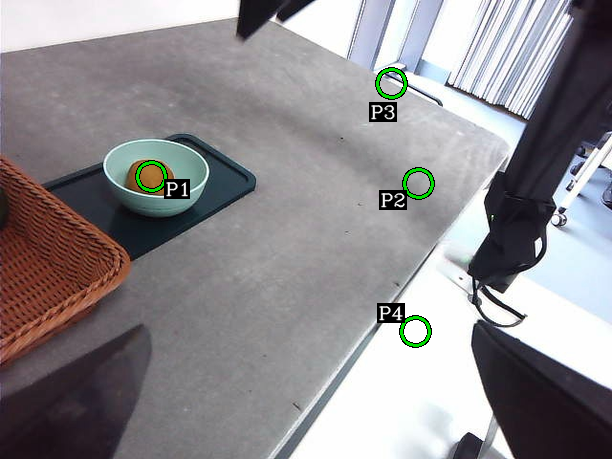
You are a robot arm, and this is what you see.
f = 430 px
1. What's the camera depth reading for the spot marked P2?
30.3 inches
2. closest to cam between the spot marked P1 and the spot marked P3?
the spot marked P1
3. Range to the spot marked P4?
20.1 inches
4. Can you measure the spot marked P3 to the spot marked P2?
16.9 inches
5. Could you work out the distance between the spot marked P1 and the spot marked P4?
14.4 inches
